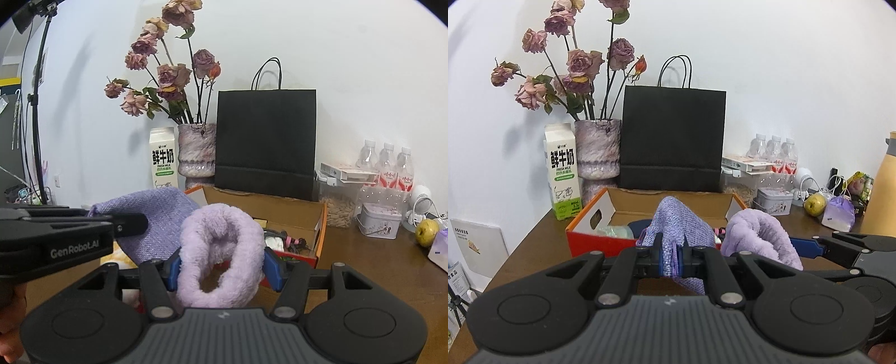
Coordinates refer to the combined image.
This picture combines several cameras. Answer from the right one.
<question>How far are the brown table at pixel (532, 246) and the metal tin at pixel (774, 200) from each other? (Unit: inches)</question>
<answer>A straight line from the brown table at pixel (532, 246) to the metal tin at pixel (774, 200) would be 24.2 in long.</answer>
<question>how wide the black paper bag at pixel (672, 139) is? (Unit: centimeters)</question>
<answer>Measured across, the black paper bag at pixel (672, 139) comes to 25.0 cm.</answer>
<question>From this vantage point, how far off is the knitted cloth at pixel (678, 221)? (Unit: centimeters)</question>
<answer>The distance between the lens and the knitted cloth at pixel (678, 221) is 14.1 cm.</answer>
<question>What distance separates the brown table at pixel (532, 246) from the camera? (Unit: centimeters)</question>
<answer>From where the picture was taken, the brown table at pixel (532, 246) is about 34.8 cm away.</answer>
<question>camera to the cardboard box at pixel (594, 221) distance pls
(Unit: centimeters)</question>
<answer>The camera sees the cardboard box at pixel (594, 221) at a depth of 39.9 cm.</answer>
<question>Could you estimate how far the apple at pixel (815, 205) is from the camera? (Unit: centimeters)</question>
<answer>In this image, the depth of the apple at pixel (815, 205) is roughly 52.1 cm.</answer>
